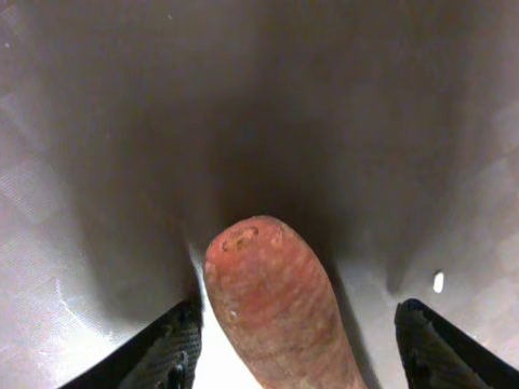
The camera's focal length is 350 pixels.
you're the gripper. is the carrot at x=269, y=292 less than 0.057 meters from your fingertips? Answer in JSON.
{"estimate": true}
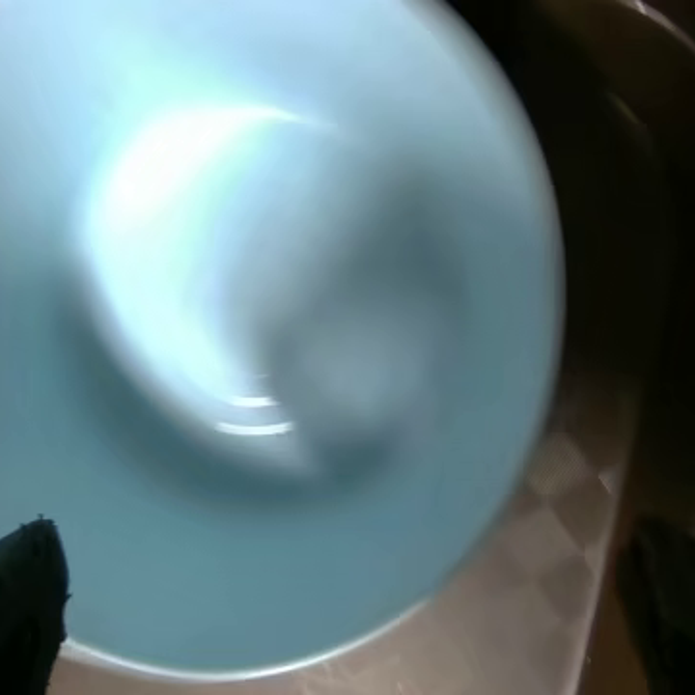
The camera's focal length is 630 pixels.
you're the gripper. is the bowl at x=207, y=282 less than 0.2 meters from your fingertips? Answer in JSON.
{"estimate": true}
